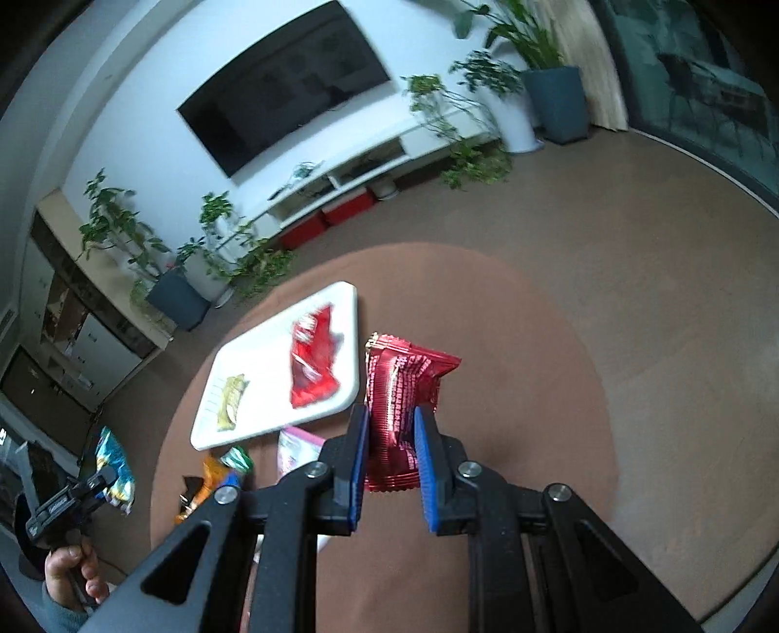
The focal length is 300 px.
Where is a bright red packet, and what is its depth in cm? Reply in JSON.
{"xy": [312, 360], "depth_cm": 33.4}
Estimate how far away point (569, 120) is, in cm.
141.2
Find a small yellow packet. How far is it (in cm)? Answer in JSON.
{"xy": [231, 394], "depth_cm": 40.4}
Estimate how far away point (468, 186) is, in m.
1.677
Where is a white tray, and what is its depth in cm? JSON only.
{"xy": [263, 355], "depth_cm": 44.8}
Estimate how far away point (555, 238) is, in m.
1.089
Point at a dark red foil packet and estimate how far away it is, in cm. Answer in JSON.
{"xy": [399, 399], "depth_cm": 11.8}
